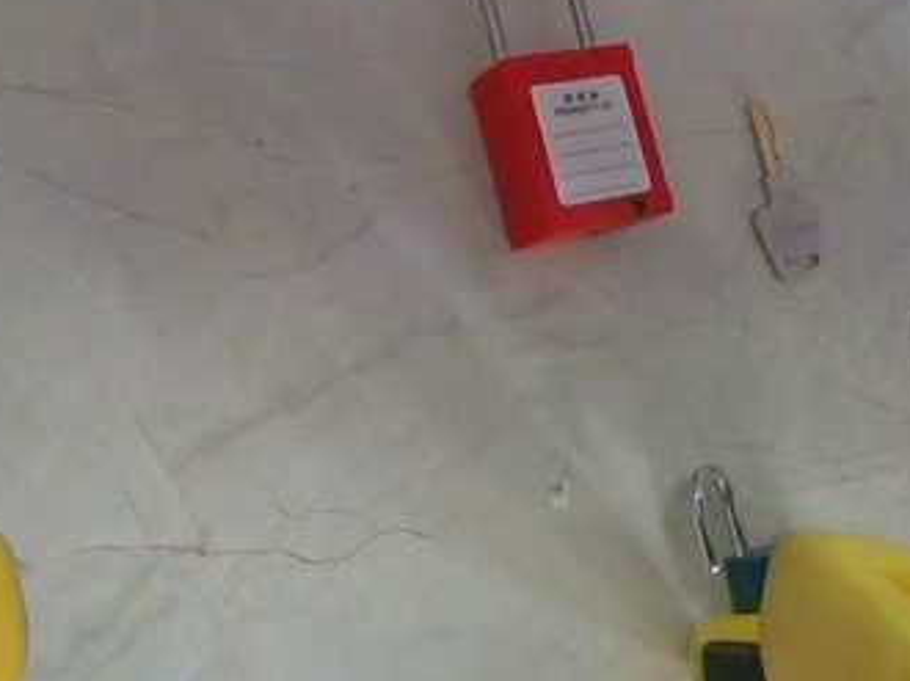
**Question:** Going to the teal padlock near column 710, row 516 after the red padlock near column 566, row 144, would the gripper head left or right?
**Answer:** right

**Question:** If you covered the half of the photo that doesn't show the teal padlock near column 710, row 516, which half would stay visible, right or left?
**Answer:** right

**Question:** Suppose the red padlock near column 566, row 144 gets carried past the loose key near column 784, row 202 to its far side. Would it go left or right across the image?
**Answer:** right

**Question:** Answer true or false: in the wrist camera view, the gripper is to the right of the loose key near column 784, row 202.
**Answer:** false

